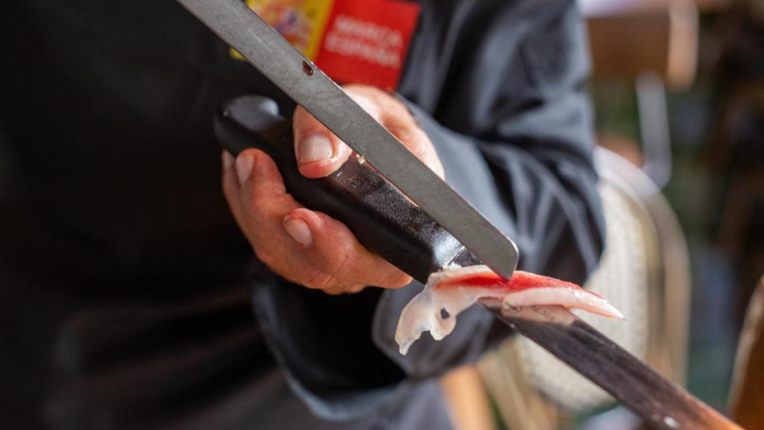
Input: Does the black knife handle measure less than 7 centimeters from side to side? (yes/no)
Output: Yes
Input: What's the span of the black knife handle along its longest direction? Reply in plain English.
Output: The longest measurement of the black knife handle is around 12.6 centimeters.
